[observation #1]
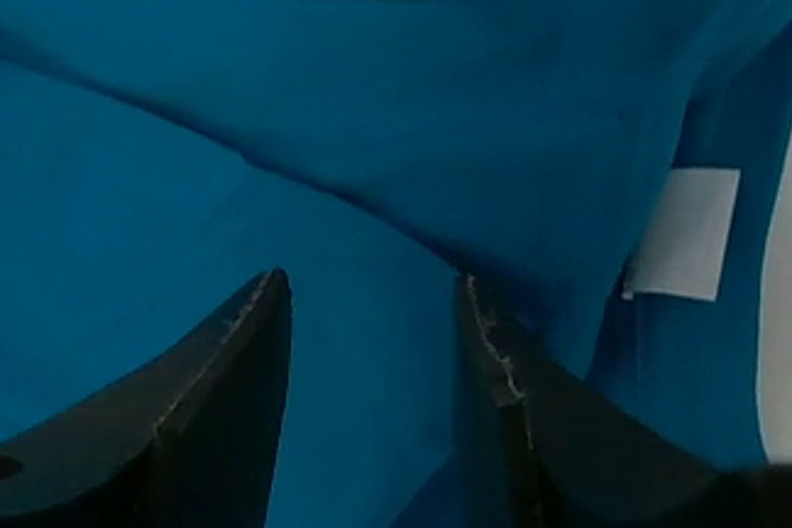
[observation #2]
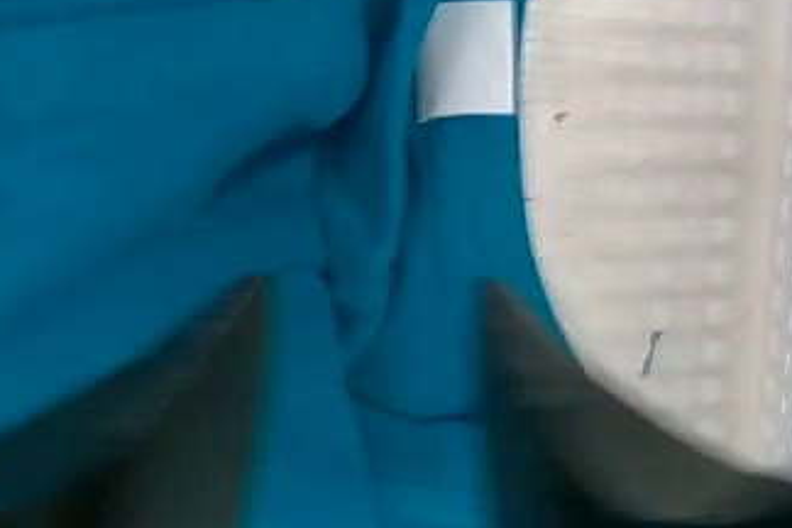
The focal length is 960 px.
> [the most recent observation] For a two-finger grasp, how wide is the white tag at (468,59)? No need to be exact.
2 centimeters
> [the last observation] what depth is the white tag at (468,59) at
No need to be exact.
21 centimeters
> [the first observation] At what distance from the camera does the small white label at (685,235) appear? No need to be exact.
19 centimeters
